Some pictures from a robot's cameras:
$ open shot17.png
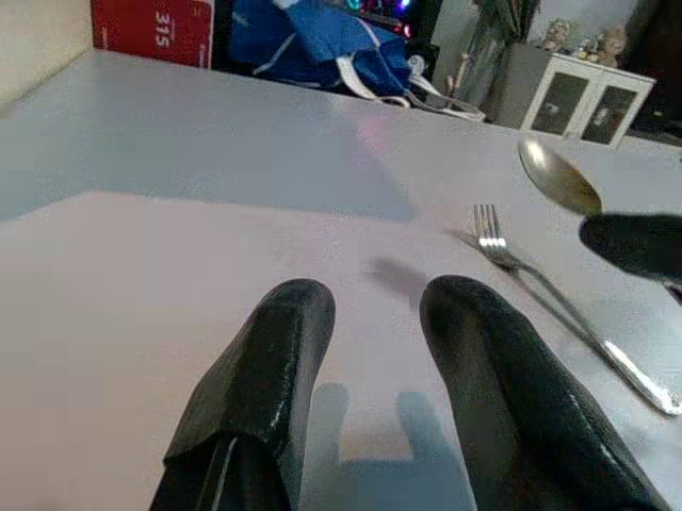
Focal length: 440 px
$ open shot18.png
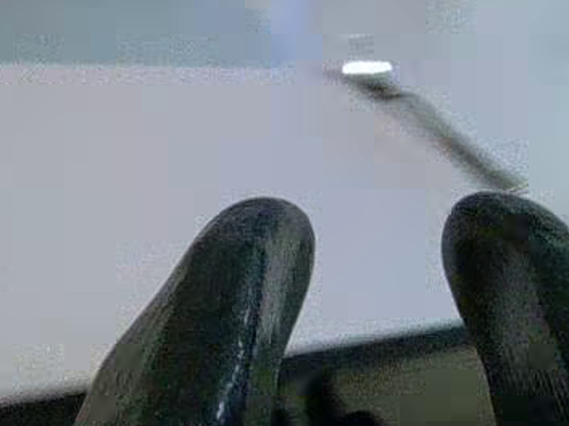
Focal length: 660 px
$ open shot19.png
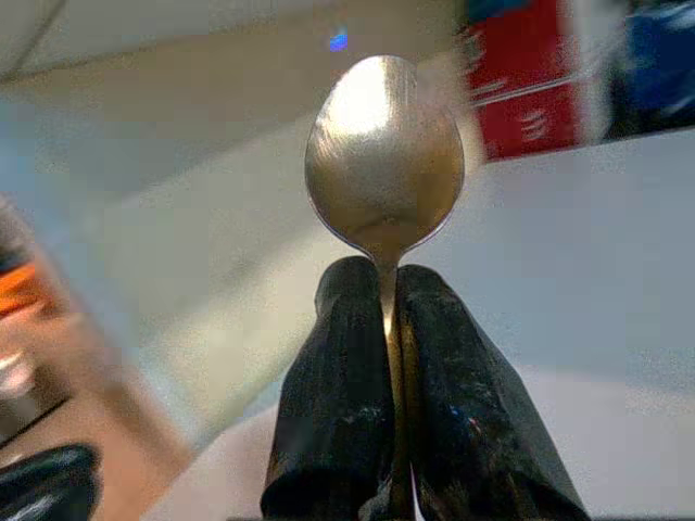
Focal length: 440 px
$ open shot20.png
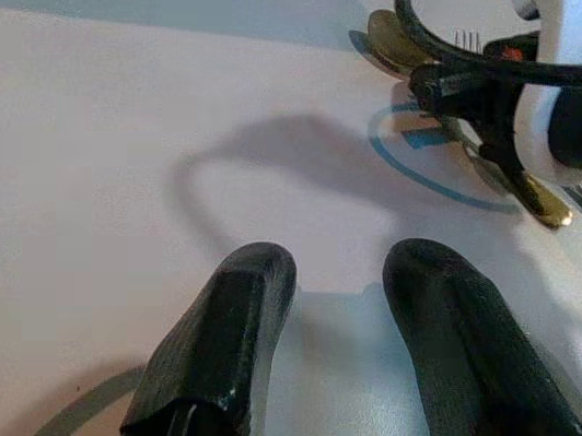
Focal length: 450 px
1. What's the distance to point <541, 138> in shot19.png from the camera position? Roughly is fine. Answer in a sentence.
The range from the camera to point <541, 138> in shot19.png is 33 inches.
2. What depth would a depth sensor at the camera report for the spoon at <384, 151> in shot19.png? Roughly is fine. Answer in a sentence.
From the lens, the spoon at <384, 151> in shot19.png is about 4 inches away.
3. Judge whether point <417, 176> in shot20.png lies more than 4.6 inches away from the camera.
Yep.
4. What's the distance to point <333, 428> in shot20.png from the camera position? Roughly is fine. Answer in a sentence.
The picture puts point <333, 428> in shot20.png at a depth of 4 inches.
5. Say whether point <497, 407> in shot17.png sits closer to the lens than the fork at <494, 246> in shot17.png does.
Yep.
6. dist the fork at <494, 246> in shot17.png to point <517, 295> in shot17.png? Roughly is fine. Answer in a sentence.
In the real scene, the fork at <494, 246> in shot17.png and point <517, 295> in shot17.png are separated by 2 inches, point to point.
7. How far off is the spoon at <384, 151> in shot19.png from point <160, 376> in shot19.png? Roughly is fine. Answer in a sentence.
The 3D distance between point <160, 376> in shot19.png and the spoon at <384, 151> in shot19.png comes to 14 inches.
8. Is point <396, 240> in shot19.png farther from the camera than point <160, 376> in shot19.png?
Nope.
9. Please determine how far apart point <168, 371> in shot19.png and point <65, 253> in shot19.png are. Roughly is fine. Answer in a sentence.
Measured point to point, point <168, 371> in shot19.png and point <65, 253> in shot19.png are 5 inches apart.
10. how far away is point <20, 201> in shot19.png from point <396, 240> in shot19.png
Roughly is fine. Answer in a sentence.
The estimated distance from point <20, 201> in shot19.png to point <396, 240> in shot19.png is 13 inches.
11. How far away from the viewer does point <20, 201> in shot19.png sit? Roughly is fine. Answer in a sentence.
Relative to the camera, point <20, 201> in shot19.png sits at a depth of 13 inches.
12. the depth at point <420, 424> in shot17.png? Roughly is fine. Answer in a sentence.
The range from the camera to point <420, 424> in shot17.png is 6 inches.
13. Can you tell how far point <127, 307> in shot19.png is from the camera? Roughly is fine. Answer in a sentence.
The range from the camera to point <127, 307> in shot19.png is 14 inches.
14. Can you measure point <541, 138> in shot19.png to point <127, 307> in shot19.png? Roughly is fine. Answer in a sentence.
In the real scene, point <541, 138> in shot19.png and point <127, 307> in shot19.png are separated by 31 inches, point to point.
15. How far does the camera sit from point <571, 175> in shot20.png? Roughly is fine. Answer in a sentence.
The distance from the camera to point <571, 175> in shot20.png comes out to 7 inches.
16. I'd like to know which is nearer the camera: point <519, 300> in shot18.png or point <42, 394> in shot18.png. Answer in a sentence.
Weighing point <519, 300> in shot18.png against point <42, 394> in shot18.png for camera distance, the nearer is point <519, 300> in shot18.png.
